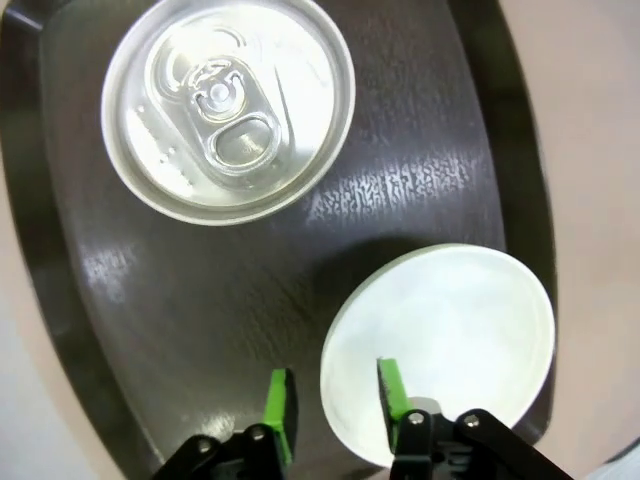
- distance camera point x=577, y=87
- 19.0 cm, roughly.
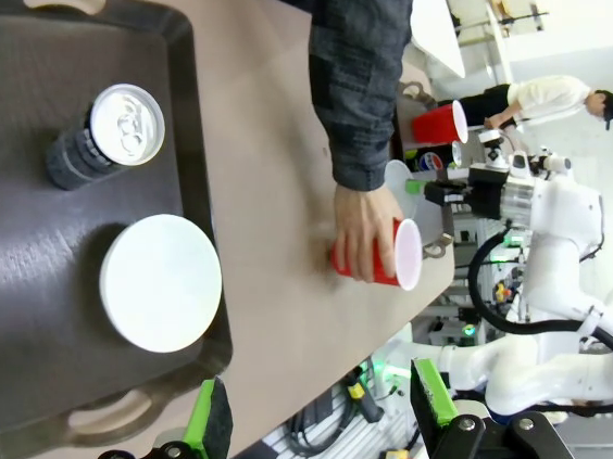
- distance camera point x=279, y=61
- 54.4 cm, roughly.
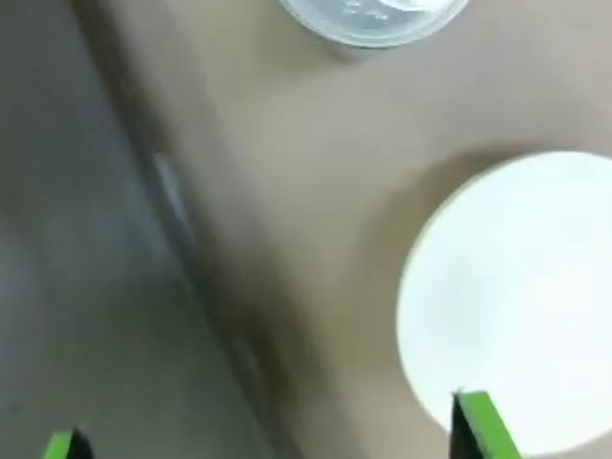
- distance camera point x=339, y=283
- 27.5 cm, roughly.
